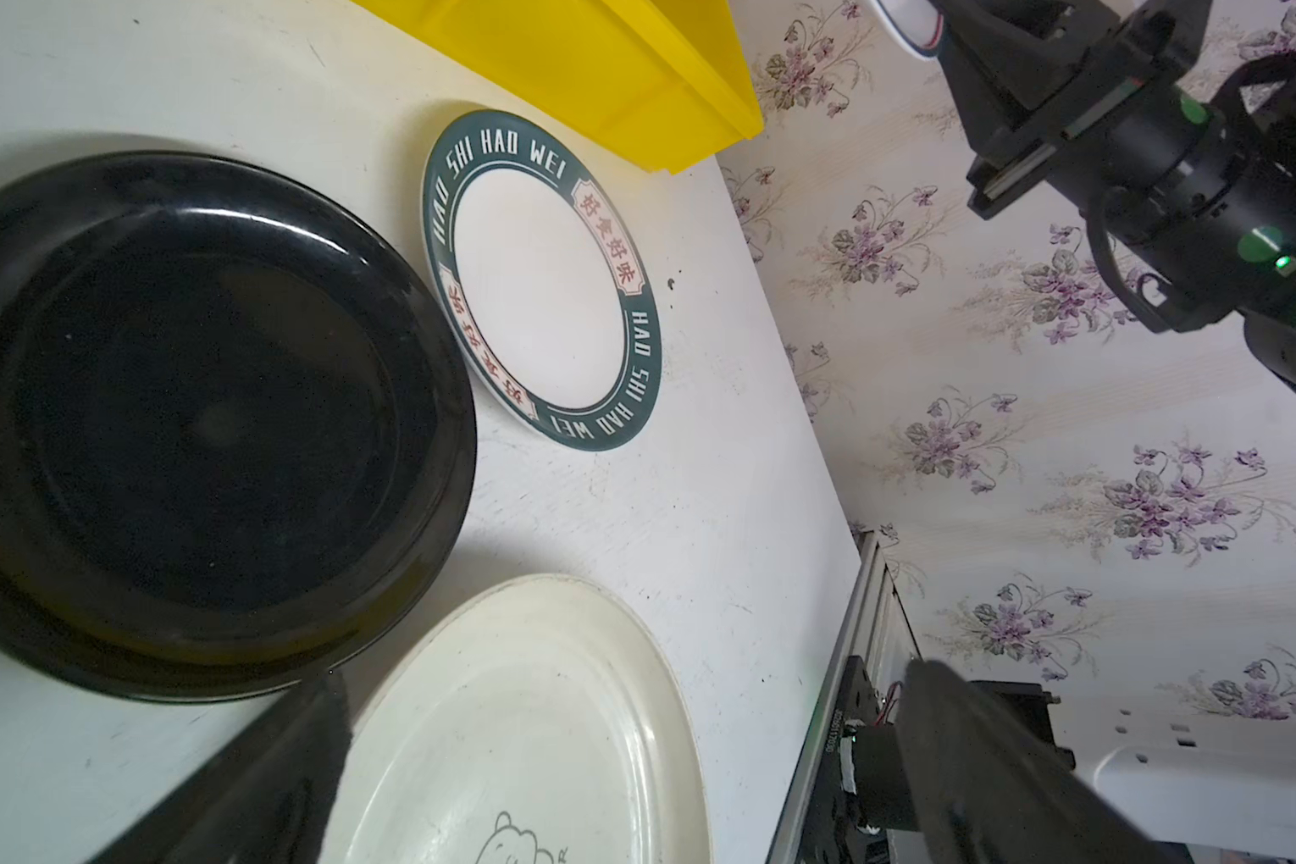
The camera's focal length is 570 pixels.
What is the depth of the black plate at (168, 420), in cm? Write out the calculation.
Physical size ≈ 13.9 cm
Edges: (102, 690), (238, 163)
Size in pixels = √((238 - 102)² + (690 - 163)²) = 544 px
Distance = focal length · physical size / size in pixels = 570 · 13.9 / 544 = 14.6 cm
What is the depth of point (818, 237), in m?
0.698
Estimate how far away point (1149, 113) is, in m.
0.246
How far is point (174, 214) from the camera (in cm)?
16.8
